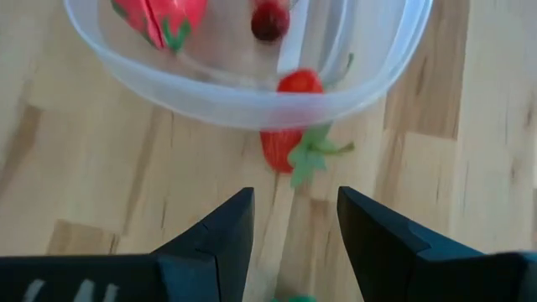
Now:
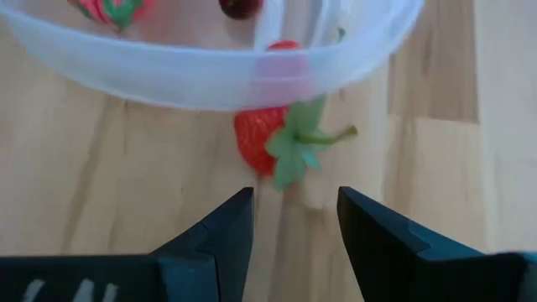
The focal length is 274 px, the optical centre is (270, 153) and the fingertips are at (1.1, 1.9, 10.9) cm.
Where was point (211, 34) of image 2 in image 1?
[244, 55]
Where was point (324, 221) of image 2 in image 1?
[326, 210]
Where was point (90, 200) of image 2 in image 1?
[143, 190]
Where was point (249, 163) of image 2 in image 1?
[271, 165]
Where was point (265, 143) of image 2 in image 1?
[285, 152]
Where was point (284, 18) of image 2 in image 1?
[303, 41]
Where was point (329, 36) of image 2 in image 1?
[340, 60]
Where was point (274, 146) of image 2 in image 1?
[291, 157]
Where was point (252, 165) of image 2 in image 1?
[274, 167]
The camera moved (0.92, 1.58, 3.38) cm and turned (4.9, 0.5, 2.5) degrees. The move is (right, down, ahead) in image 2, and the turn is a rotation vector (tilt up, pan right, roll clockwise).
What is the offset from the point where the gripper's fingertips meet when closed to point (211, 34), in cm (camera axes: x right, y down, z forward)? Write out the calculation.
In image 1: (244, 55)
Lens distortion: small
Corrected for the turn = (244, 55) rotated by (-4.9, -0.5, -2.5) degrees = (239, 82)
Shift in y = 82 - 34 = 48 px
Pixels from centre = 82 - 153 = -71 px
Depth = (focal length * move down - pixels from centre * move ahead) / shift = (274 * 1.58 - (-71) * 3.38) / 48 = (432.92 - (-239.98)) / 48 = 672.9 / 48 = 14.0 cm
Right of the camera = (x - centre x) * depth / focal length = (211 - 270) * 14.0 / 274 = -3.0 cm
Down from the camera = (y - centre y) * depth / focal length = (34 - 153) * 14.0 / 274 = -6.1 cm
Offset = (right, down, depth) - fingertips = (-3.0, -6.1, 14.0) - (1.1, 1.9, 10.9) = (-4.1, -8.0, 3.1) cm
Is that point where the fingertips would close? no
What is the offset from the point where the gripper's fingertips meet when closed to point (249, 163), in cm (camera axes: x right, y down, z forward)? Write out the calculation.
In image 1: (271, 165)
Lens distortion: small
Corrected for the turn = (271, 165) rotated by (-4.9, -0.5, -2.5) degrees = (270, 189)
Shift in y = 189 - 163 = 26 px
Pixels from centre = 189 - 153 = 36 px
Depth = (focal length * move down - pixels from centre * move ahead) / shift = (274 * 1.58 - 36 * 3.38) / 26 = (432.92 - 121.68) / 26 = 311.24 / 26 = 12.0 cm
Right of the camera = (x - centre x) * depth / focal length = (249 - 270) * 12.0 / 274 = -0.9 cm
Down from the camera = (y - centre y) * depth / focal length = (163 - 153) * 12.0 / 274 = 0.4 cm
Offset = (right, down, depth) - fingertips = (-0.9, 0.4, 12.0) - (1.1, 1.9, 10.9) = (-2.0, -1.5, 1.1) cm
Is that point where the fingertips would close? no
